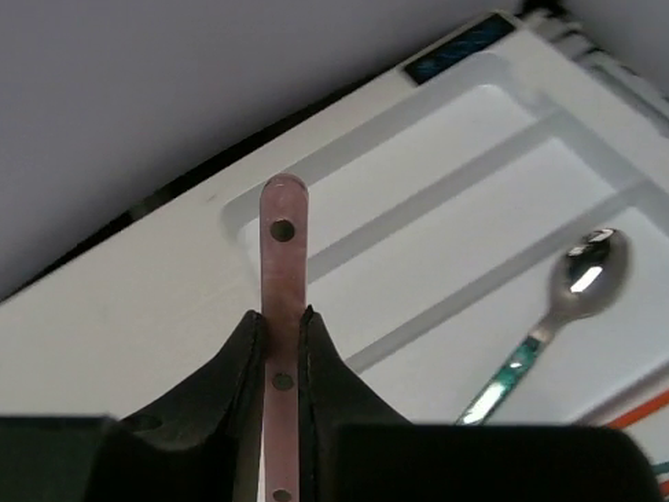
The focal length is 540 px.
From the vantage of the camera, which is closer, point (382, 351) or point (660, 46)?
point (382, 351)

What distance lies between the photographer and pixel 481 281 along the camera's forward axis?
38.6cm

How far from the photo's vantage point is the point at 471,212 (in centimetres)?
41.6

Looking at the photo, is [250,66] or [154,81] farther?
[250,66]

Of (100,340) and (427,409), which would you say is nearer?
(427,409)

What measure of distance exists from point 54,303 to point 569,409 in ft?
1.348

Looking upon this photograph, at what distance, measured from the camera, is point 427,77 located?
1.612ft

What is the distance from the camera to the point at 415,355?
1.219ft

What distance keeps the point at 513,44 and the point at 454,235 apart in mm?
204

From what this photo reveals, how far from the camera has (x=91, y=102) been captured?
390mm

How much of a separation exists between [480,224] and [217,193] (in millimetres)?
224

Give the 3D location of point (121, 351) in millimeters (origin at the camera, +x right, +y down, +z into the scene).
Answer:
(-170, 80, 419)

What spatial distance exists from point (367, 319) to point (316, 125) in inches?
7.62

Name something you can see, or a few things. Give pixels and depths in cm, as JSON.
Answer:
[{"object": "white tray", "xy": [418, 135], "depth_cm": 46.0}, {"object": "green-handled silver spoon", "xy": [555, 315], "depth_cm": 36.3}, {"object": "pink-handled spoon", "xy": [282, 286], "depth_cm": 14.0}]

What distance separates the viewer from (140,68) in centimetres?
39.2

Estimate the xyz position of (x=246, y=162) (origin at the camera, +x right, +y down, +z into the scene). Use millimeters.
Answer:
(-79, -78, 481)

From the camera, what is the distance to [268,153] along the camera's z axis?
0.482 metres

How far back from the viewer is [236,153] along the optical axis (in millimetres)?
507
